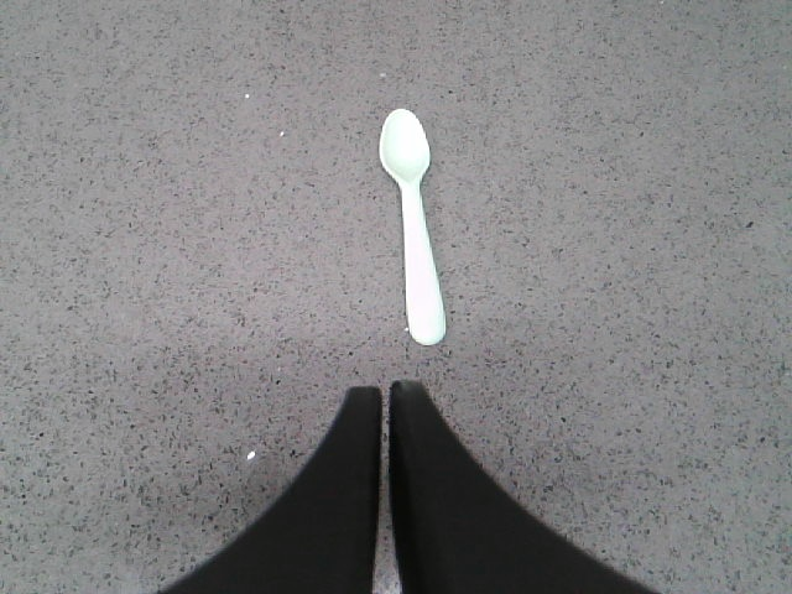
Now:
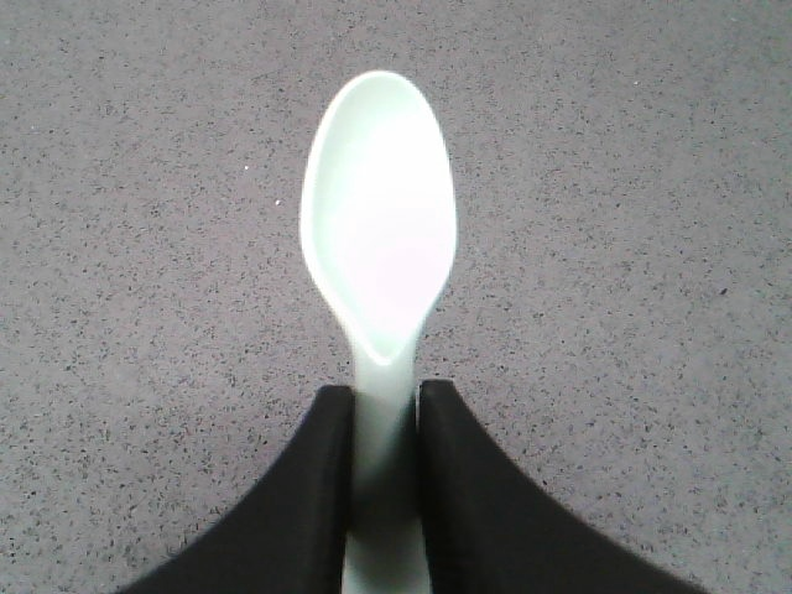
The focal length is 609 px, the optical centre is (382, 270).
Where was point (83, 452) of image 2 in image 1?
[90, 393]
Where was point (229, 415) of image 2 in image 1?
[240, 354]
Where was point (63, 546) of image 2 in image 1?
[75, 486]
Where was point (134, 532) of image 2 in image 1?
[146, 472]
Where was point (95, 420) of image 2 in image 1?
[101, 360]
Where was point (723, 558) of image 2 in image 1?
[742, 492]
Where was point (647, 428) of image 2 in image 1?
[669, 364]
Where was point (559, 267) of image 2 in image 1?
[580, 201]
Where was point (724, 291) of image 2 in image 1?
[750, 224]
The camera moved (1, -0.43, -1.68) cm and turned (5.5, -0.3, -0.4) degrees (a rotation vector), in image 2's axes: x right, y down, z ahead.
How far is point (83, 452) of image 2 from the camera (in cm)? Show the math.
Match in image 1: (90, 393)
Lens distortion: small
Corrected for the turn = (90, 393) rotated by (-5.5, 0.3, 0.4) degrees = (86, 453)
Shift in x = 86 − 83 = 3 px, too small to triangulate
Estimated depth ≈ 34.4 cm
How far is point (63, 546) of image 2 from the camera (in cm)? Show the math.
Match in image 1: (75, 486)
Lens distortion: small
Corrected for the turn = (75, 486) rotated by (-5.5, 0.3, 0.4) degrees = (65, 551)
Shift in y = 551 − 546 = 5 px, too small to triangulate
Estimated depth ≈ 32.1 cm
